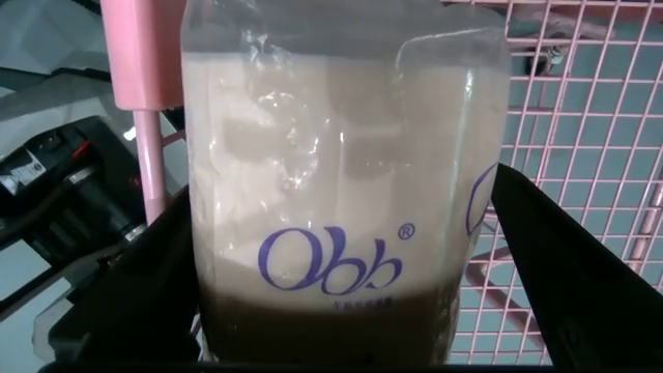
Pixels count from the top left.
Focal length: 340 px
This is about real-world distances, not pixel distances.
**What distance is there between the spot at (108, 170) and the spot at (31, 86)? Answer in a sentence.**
As the crow flies, the spot at (108, 170) to the spot at (31, 86) is 0.179 m.

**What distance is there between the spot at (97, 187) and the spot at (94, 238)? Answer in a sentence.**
The 3D distance between the spot at (97, 187) and the spot at (94, 238) comes to 0.101 m.

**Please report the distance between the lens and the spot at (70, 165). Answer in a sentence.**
The depth of the spot at (70, 165) is 0.641 m.

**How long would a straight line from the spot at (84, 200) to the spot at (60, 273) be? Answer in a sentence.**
The spot at (84, 200) and the spot at (60, 273) are 0.136 m apart.

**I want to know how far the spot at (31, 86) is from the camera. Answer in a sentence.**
Along the camera's viewing axis, the spot at (31, 86) is 0.583 m out.

